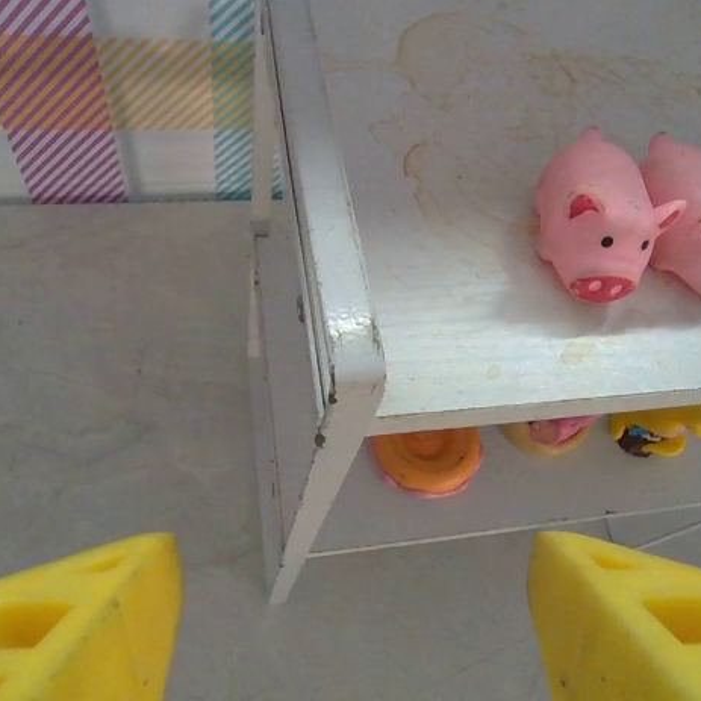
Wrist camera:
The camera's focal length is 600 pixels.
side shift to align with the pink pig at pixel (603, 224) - Right: 6.5 centimeters
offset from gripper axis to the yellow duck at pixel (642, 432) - Right: 16.2 centimeters; down: 11.8 centimeters
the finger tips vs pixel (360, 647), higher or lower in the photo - Higher
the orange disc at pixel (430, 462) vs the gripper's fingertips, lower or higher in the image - Higher
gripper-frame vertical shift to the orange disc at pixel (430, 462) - Down: 11.7 centimeters
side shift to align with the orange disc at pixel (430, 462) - Right: 4.1 centimeters
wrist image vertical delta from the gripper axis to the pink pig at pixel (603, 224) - Up: 3.2 centimeters
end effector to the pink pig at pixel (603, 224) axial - 8.3 centimeters
